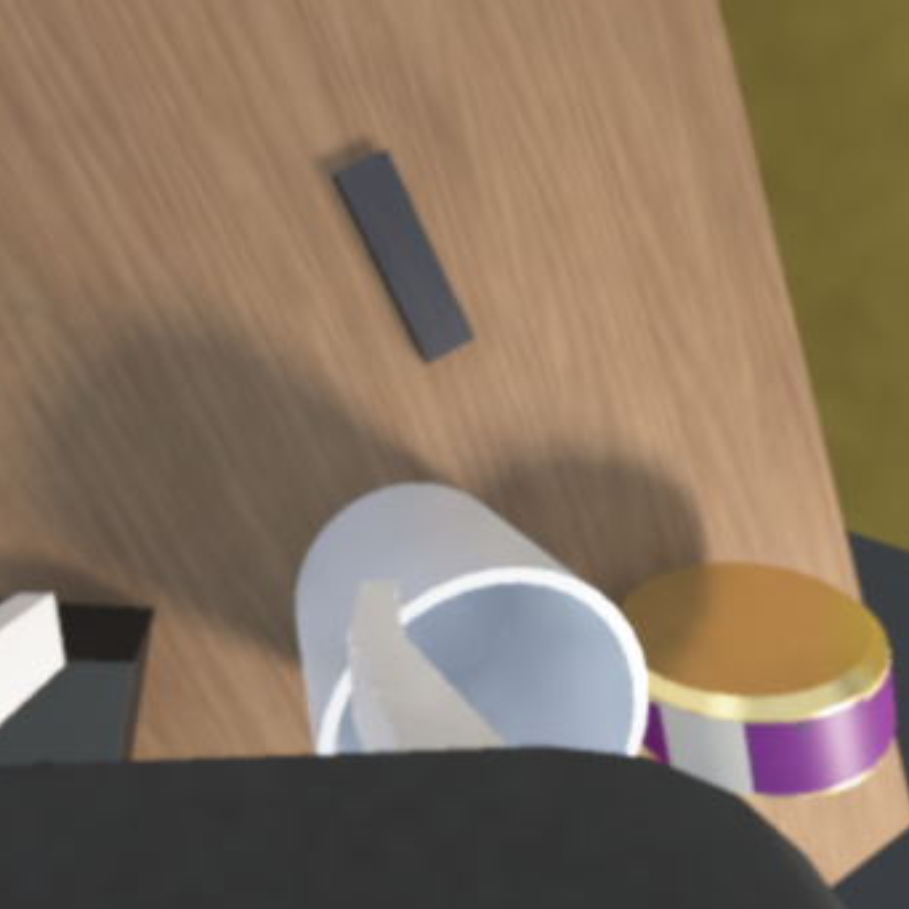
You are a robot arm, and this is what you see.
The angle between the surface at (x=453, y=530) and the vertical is 0 degrees.
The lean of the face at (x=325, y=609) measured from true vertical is 0 degrees.
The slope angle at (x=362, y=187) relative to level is 1 degree.
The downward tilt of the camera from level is 69 degrees.
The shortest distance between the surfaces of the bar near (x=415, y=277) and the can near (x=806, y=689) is 11.5 cm.
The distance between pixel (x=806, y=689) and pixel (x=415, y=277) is 16.6 cm.
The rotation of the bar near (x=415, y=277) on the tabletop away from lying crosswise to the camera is 63 degrees.
